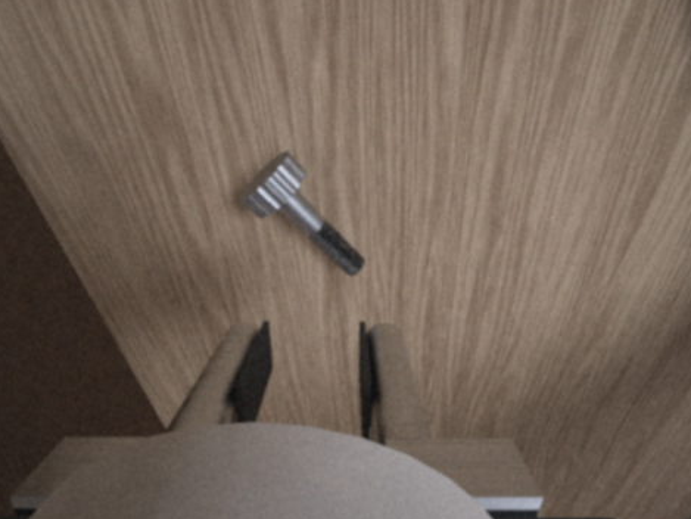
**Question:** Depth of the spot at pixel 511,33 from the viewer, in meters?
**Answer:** 0.186 m

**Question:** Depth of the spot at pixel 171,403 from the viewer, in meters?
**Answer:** 0.315 m

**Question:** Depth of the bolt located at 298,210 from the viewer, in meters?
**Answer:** 0.200 m

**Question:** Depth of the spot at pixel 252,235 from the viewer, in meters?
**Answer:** 0.235 m

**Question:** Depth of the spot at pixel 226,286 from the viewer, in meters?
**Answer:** 0.255 m

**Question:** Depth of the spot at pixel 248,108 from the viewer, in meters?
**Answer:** 0.193 m

